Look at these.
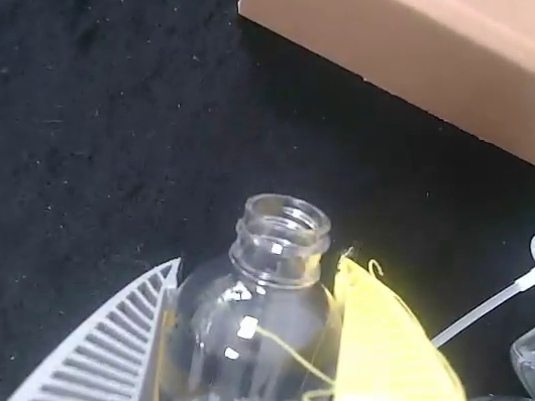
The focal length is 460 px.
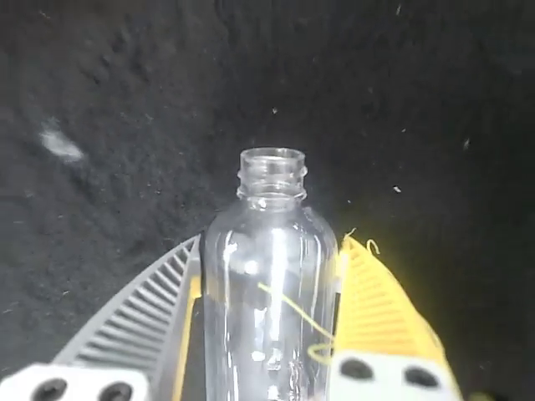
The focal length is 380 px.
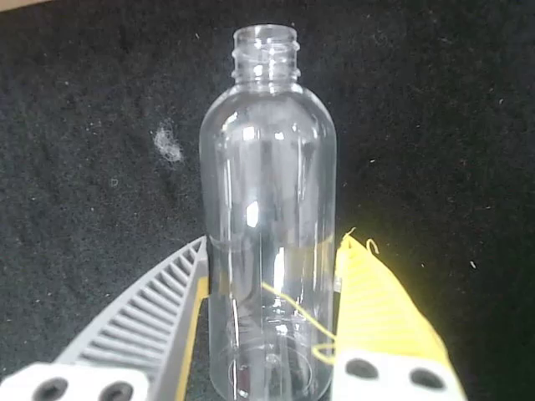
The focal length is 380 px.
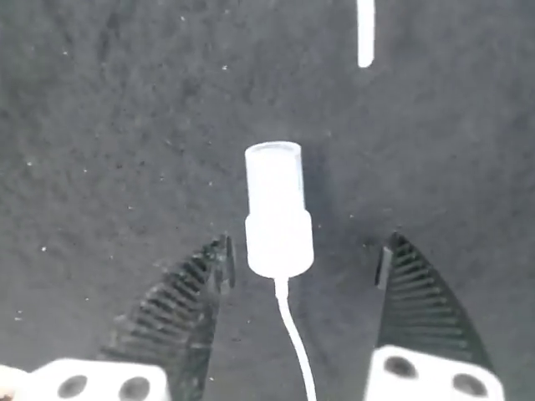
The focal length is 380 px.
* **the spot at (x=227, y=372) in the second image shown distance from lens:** 11.8 centimetres.
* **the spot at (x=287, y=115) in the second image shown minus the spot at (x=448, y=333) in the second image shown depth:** -2.8 centimetres.
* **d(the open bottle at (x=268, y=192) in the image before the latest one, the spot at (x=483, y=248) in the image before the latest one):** 9.1 centimetres.
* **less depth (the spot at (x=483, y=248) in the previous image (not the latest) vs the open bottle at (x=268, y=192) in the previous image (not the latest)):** The open bottle at (x=268, y=192) in the previous image (not the latest).
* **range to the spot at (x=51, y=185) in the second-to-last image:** 15.2 centimetres.
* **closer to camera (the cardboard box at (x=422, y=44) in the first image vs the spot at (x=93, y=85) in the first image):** The cardboard box at (x=422, y=44) in the first image.
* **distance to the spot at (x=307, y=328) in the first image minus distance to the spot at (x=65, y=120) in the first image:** -4.6 centimetres.
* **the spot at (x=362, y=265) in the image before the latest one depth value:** 10.9 centimetres.
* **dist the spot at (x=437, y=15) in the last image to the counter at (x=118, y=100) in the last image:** 10.4 centimetres.
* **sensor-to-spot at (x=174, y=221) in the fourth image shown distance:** 14.8 centimetres.
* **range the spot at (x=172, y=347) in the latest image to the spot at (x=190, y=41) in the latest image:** 8.9 centimetres.
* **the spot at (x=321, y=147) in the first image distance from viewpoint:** 16.7 centimetres.
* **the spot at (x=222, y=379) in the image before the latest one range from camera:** 12.3 centimetres.
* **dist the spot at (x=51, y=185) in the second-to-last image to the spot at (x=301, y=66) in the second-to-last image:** 10.8 centimetres.
